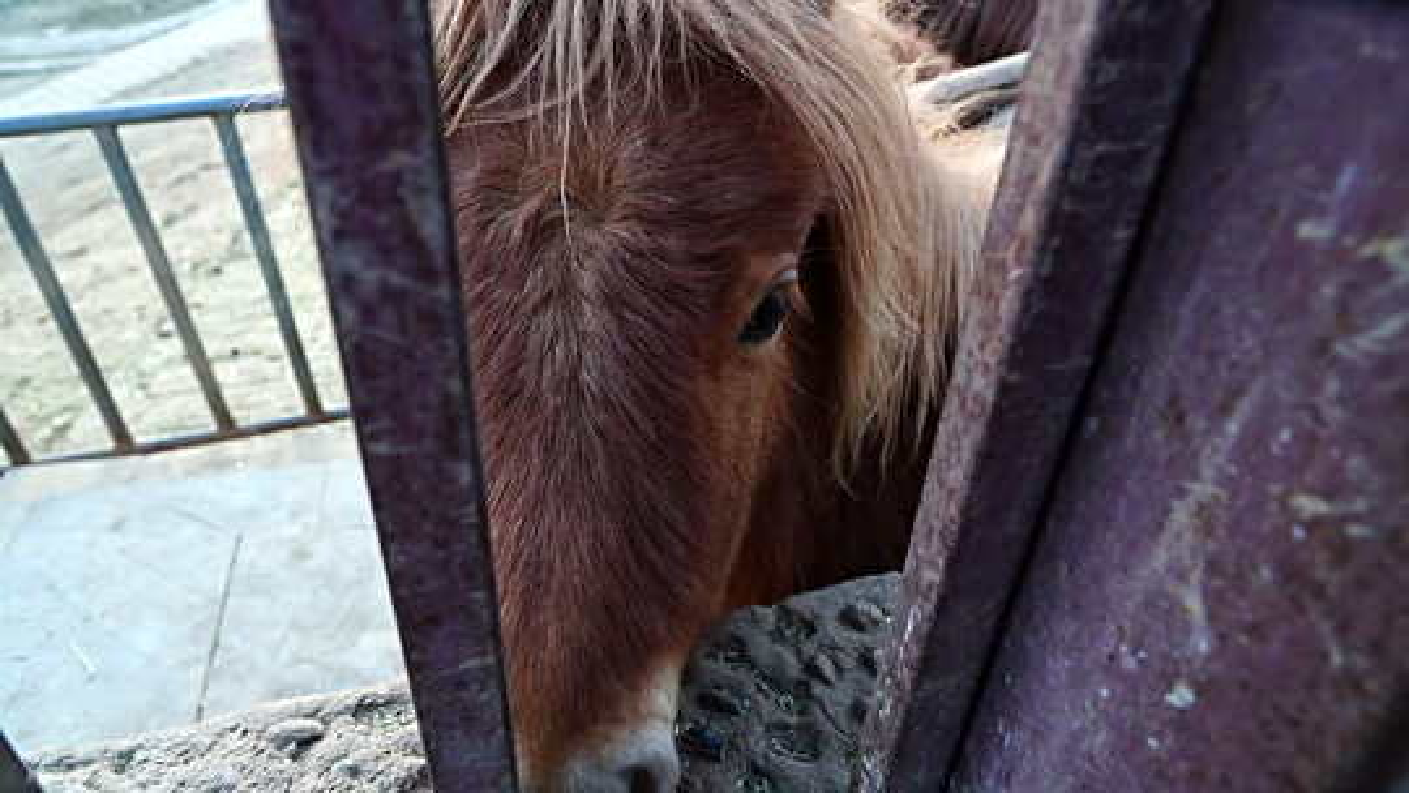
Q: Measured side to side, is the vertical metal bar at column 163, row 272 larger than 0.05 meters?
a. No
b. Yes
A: a. No
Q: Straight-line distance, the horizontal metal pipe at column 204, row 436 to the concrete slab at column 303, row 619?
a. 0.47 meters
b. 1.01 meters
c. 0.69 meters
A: a. 0.47 meters
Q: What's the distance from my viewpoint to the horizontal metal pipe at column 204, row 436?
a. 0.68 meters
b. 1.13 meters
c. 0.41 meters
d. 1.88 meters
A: d. 1.88 meters
